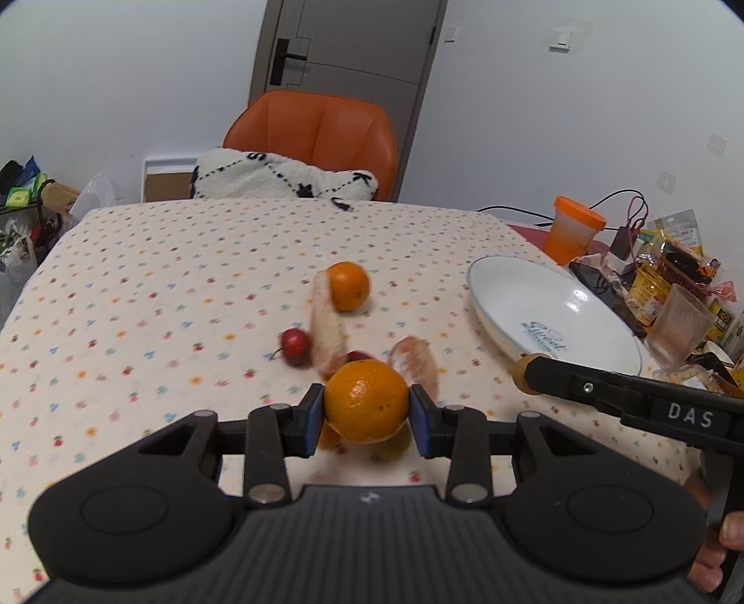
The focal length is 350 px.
To nest the orange mandarin at pixel (x=366, y=402) onto the orange-lidded cup, which horizontal direction must the orange mandarin at pixel (x=366, y=402) move as the camera sees it: right or left? -> right
Turn the picture upside down. Is the orange-lidded cup now to the left or right of the orange mandarin at pixel (x=366, y=402)? -> left
Which way should the plate at pixel (x=535, y=298) be pushed to move it toward the middle of the photo, right or left? -> left
If a printer prints this photo starting from its top edge, which of the orange-lidded cup or the small red fruit at pixel (x=295, y=346) gets printed first? -> the orange-lidded cup
